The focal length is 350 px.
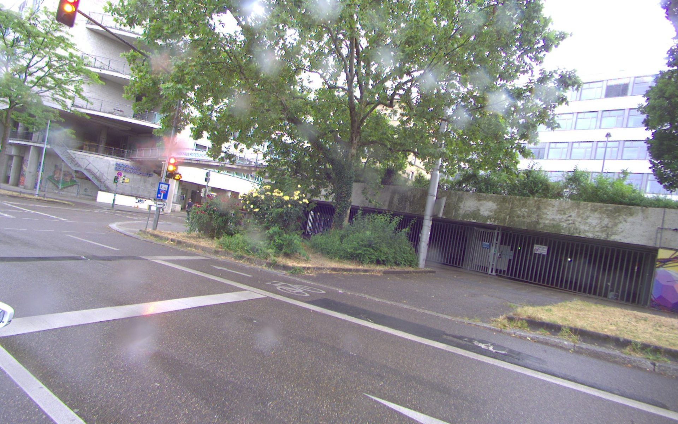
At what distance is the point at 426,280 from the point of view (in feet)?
41.3

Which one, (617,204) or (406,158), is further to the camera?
(406,158)

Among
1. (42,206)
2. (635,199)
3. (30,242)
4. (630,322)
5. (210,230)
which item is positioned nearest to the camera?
(630,322)

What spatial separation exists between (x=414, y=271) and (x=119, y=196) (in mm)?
33821

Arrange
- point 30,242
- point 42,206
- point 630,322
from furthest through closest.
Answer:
point 42,206 > point 30,242 > point 630,322

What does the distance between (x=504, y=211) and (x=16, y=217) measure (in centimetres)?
2177

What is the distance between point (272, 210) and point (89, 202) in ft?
99.8

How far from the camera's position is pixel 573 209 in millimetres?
15863

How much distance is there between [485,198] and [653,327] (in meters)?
11.7

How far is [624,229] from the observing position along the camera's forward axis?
14.5m

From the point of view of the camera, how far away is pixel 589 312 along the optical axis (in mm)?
8672

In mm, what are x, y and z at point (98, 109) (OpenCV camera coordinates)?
(-26183, -11667, 37718)

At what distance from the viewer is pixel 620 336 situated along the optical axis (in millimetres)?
6008

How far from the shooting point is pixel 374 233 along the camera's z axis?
1452cm

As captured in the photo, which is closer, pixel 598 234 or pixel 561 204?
pixel 598 234

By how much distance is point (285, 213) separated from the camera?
435 inches

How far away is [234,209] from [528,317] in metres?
10.8

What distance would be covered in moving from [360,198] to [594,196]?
12724 millimetres

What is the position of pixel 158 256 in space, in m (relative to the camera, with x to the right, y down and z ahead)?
(-4.89, 0.91, 9.34)

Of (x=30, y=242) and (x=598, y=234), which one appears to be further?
(x=598, y=234)

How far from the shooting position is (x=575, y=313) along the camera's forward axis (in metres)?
8.09

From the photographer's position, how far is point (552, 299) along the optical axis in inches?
466

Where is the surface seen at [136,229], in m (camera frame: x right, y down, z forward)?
(-9.14, 0.36, 15.63)
